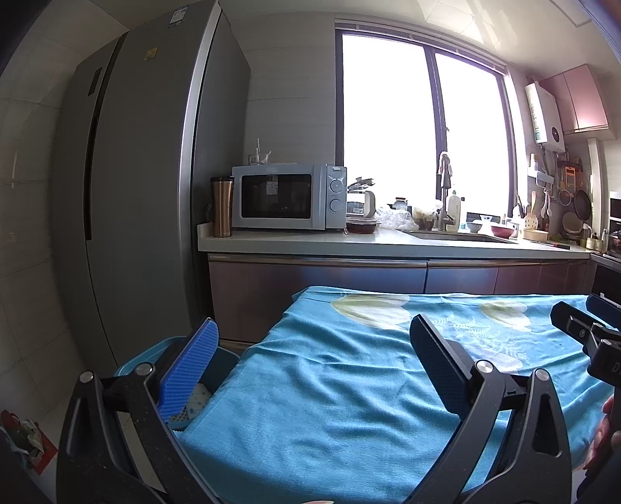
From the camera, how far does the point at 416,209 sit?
118.1 centimetres

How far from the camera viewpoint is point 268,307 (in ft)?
2.504

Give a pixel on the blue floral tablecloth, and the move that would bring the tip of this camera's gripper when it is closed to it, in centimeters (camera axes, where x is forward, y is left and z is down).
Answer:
(330, 407), offset (7.8, -1.8, 12.7)

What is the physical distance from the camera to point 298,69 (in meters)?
1.104

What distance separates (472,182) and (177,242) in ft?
5.632

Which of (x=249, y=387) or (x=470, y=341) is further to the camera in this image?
(x=470, y=341)

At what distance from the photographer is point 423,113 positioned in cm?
124.8

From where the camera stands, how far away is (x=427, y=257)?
0.723m

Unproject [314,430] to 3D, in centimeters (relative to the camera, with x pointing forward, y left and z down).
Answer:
(17.9, -0.1, 16.9)

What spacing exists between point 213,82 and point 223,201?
0.484m

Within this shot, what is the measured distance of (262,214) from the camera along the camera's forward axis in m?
0.910

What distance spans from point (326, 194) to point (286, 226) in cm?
19.4

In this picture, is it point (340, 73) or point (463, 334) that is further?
point (340, 73)

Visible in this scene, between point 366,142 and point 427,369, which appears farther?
point 366,142

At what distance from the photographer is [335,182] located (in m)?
0.882

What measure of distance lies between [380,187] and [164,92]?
3.966 ft

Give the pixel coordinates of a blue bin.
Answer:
(217, 365)

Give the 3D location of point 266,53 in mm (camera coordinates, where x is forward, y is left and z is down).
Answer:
(1066, 282, -1202)

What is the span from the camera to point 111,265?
0.649 metres
